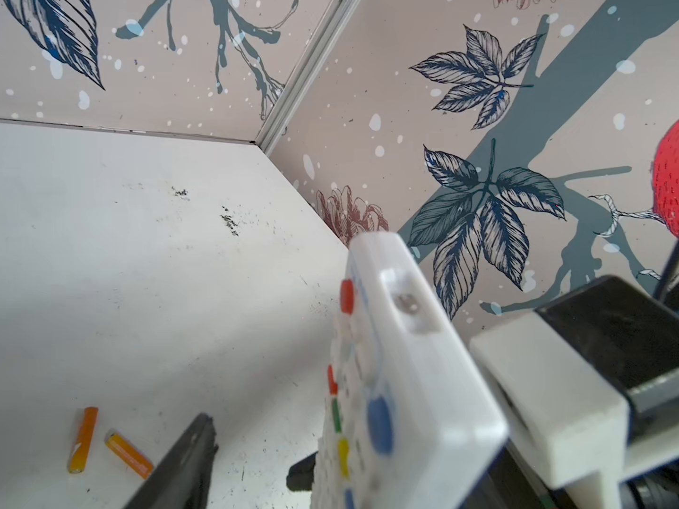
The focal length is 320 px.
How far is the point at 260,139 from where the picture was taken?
2.797ft

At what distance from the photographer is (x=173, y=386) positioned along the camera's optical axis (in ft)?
1.022

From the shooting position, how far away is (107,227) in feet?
1.222

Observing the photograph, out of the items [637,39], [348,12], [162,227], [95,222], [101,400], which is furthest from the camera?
[348,12]

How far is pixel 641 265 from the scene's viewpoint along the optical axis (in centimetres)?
60.1

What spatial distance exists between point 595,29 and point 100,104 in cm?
81.6

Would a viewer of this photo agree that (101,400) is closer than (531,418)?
No

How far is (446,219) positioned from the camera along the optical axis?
71.8cm

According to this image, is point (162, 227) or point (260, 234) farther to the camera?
point (260, 234)

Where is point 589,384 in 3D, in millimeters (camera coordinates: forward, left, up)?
(83, -58, -28)

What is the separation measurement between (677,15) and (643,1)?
47 mm

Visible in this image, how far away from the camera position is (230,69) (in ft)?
2.081

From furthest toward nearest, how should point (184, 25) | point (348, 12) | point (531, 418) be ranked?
point (348, 12) → point (184, 25) → point (531, 418)

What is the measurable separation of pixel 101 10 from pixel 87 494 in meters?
0.539

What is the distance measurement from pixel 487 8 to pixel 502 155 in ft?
0.826

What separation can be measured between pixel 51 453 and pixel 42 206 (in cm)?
25.6

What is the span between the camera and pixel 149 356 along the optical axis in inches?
12.33

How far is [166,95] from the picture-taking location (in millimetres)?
566

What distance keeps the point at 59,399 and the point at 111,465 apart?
6.7cm

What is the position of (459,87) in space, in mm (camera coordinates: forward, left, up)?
(651, -232, 311)

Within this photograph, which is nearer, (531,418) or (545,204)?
(531,418)

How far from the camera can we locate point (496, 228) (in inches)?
26.80

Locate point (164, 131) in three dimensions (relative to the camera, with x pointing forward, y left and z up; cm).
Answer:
(61.1, 36.0, 23.7)
